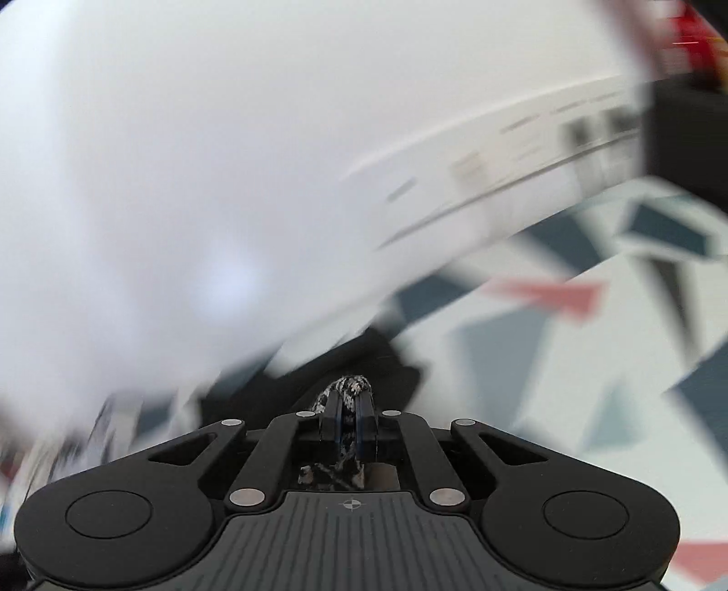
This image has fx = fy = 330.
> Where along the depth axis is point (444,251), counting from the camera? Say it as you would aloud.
four hundred nineteen millimetres
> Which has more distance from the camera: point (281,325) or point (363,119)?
point (281,325)
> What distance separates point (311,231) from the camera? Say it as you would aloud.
three hundred ninety-five millimetres
